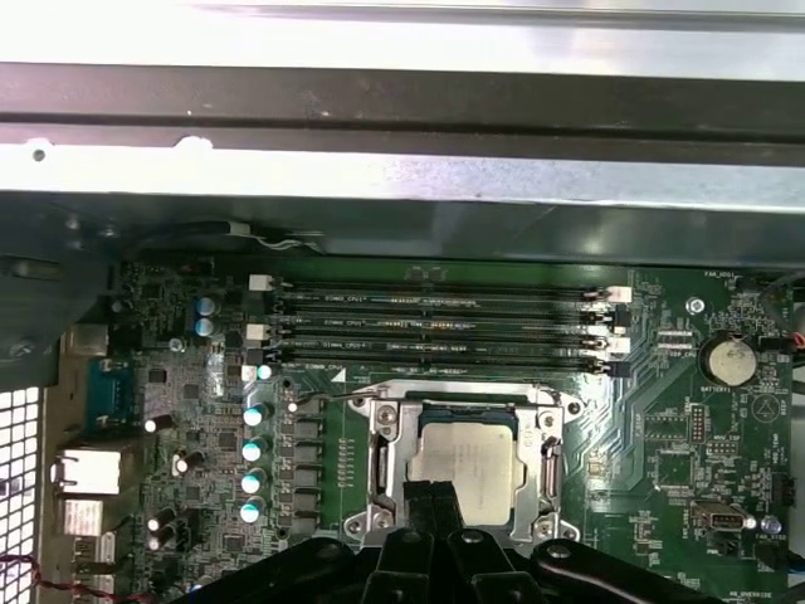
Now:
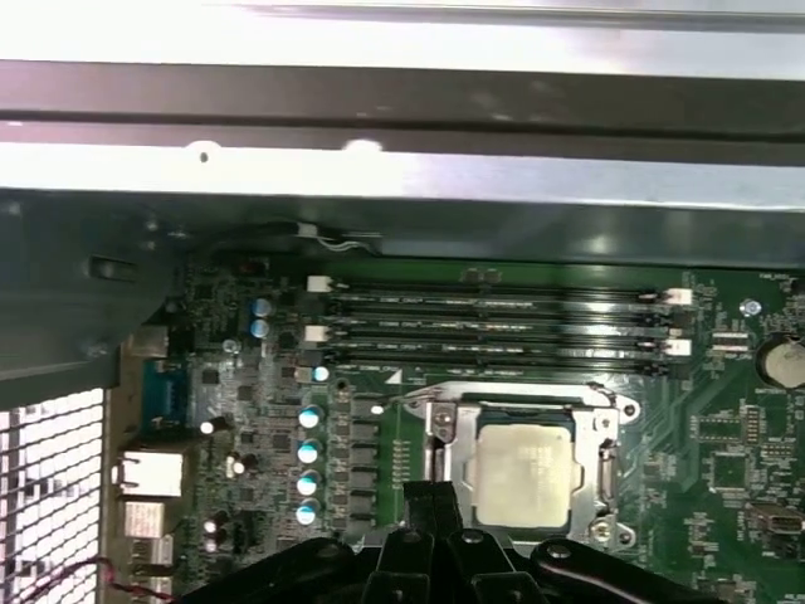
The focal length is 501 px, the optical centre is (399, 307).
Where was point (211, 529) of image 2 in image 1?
[155, 527]
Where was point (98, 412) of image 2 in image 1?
[33, 410]
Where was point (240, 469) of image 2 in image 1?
[184, 468]
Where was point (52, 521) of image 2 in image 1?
out of view
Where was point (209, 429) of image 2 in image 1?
[152, 428]
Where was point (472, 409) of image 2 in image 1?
[415, 407]
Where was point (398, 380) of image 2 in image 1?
[342, 379]
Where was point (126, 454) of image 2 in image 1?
[66, 453]
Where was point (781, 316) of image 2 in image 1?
[726, 314]
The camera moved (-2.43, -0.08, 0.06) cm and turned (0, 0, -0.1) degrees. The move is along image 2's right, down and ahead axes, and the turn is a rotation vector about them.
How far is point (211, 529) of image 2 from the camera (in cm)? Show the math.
Match in image 1: (155, 527)
Lens distortion: small
Without the rotation = (155, 527) rotated by (0, 0, 0.1) degrees = (155, 527)
Shift in x = 155 − 211 = -56 px
Pixels from centre = 155 − 399 = -244 px
Depth = (focal length × move right − pixels from centre × move ahead) / shift = (501 × (-2.43) − (-244) × 0.06) / (-56) = (-1217.43 − (-14.64)) / (-56) = -1202.79 / (-56) = 21.5 cm
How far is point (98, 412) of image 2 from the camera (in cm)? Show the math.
Match in image 1: (33, 410)
Lens distortion: small
Without the rotation = (33, 410) rotated by (0, 0, 0.1) degrees = (33, 409)
Shift in x = 33 − 98 = -65 px
Pixels from centre = 33 − 399 = -366 px
Depth = (focal length × move right − pixels from centre × move ahead) / shift = (501 × (-2.43) − (-366) × 0.06) / (-65) = (-1217.43 − (-21.96)) / (-65) = -1195.47 / (-65) = 18.4 cm
